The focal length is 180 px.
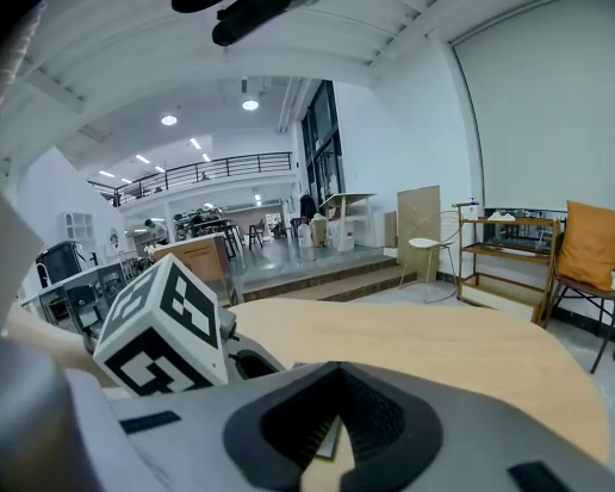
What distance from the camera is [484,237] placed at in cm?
124.3

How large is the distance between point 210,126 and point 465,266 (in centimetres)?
836.2

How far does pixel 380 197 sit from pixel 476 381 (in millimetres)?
2583

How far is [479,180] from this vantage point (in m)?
1.16

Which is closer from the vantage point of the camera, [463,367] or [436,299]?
[463,367]

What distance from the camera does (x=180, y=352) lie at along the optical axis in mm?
83

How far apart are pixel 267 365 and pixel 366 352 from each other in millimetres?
225

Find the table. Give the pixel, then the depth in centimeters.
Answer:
(454, 346), 25.3 centimeters

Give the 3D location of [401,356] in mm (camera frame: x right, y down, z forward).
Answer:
(175, 210, 273)

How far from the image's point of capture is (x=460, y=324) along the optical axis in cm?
30.8

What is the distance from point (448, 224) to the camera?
1436 mm

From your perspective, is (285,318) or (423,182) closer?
(285,318)

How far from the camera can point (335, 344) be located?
0.35 m

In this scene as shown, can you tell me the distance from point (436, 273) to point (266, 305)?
71.88 inches

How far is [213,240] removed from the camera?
151.7 centimetres

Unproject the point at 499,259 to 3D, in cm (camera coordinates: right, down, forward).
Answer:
(154.5, 4.7, 97.1)

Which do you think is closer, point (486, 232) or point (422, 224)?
point (486, 232)

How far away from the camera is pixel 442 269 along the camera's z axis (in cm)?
155.3
